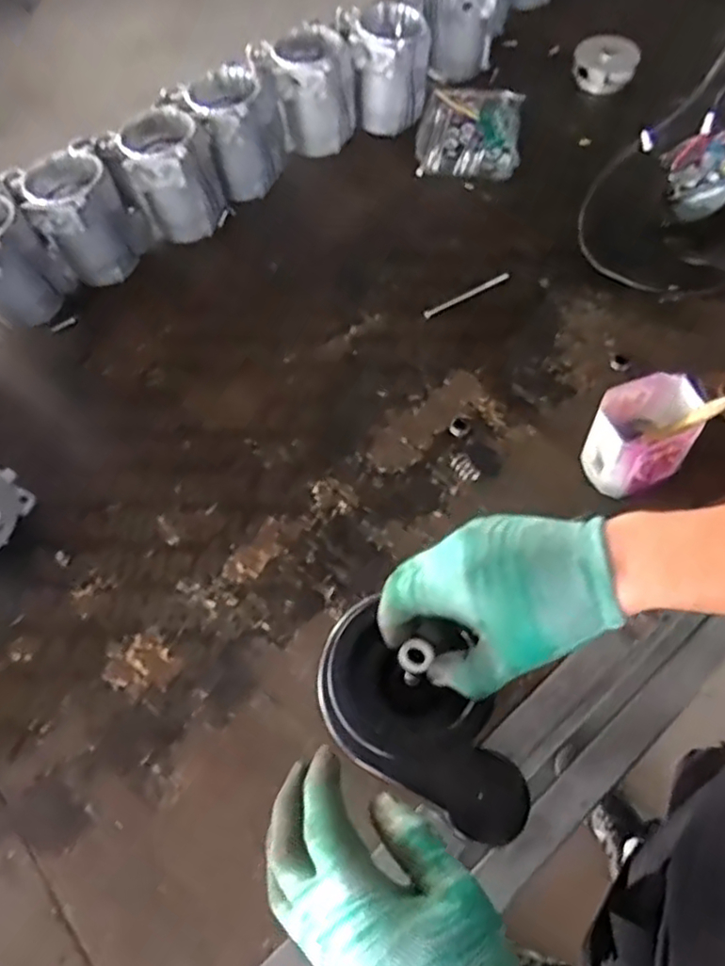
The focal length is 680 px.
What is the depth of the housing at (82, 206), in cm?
87.9
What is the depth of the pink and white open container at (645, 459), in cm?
69.0
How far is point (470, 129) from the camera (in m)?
0.986
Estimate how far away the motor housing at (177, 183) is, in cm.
91.1
